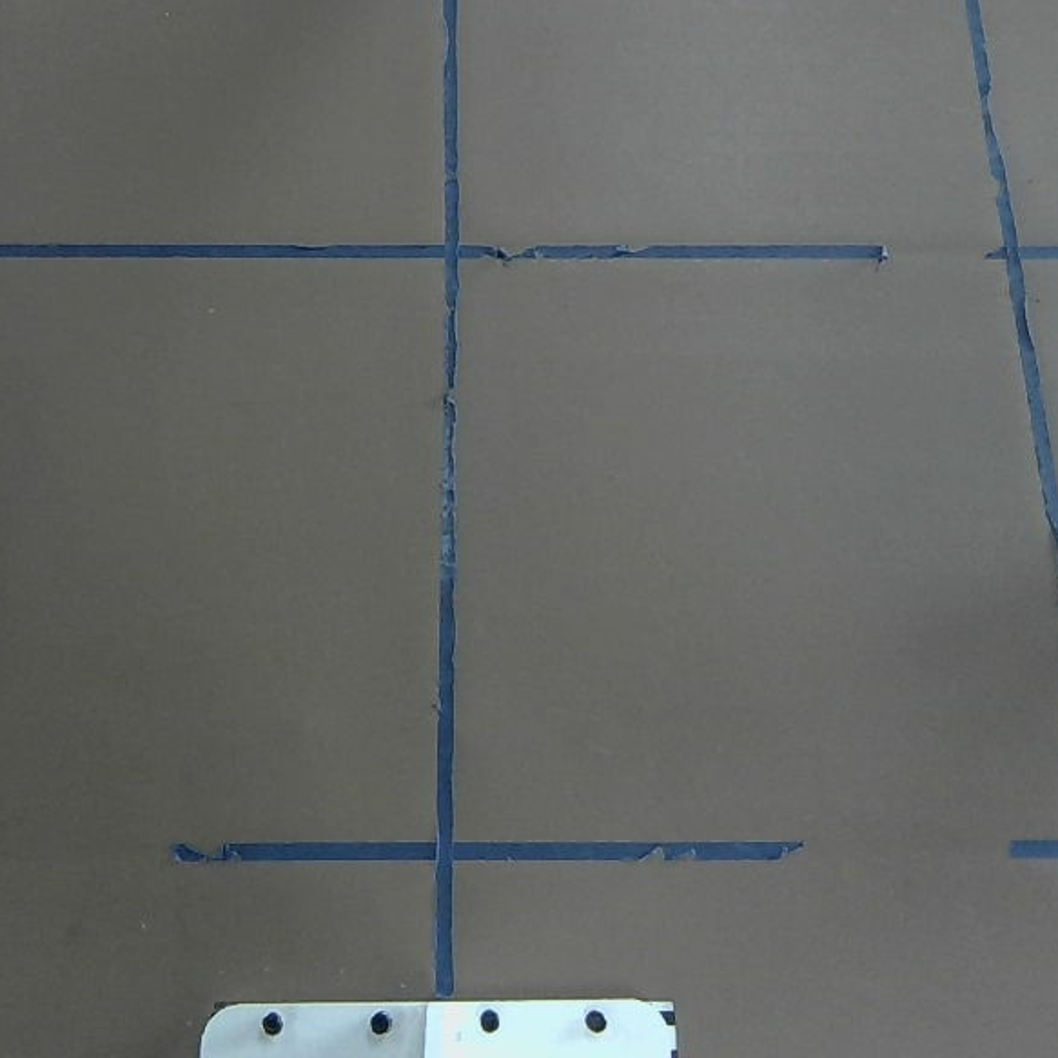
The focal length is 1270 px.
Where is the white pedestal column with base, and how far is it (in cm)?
(343, 1028), 71.0 cm
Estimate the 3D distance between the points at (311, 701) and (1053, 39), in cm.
73.8
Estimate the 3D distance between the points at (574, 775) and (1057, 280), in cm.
48.5
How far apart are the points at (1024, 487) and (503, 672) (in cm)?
36.5
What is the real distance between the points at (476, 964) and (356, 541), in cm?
26.3
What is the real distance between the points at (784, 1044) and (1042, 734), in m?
0.246
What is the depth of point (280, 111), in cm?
93.9
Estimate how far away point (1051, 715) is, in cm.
78.9
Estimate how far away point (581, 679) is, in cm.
79.2
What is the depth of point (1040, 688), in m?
0.793
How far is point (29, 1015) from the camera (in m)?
0.724
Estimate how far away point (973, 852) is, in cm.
76.2
